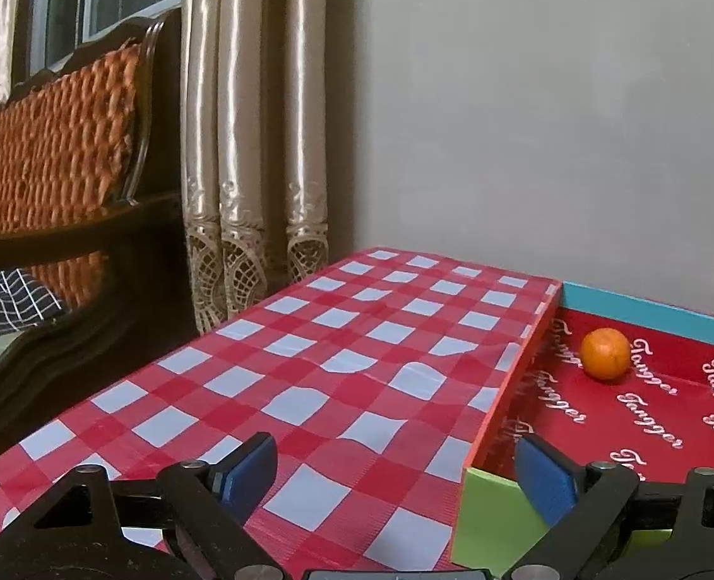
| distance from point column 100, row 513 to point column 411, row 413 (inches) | 8.8 |
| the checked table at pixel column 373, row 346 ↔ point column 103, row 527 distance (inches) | 11.9 |
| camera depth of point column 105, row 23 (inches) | 42.6 |
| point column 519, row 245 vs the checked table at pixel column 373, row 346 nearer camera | checked table at pixel column 373, row 346 |
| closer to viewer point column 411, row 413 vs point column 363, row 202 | point column 411, row 413 |
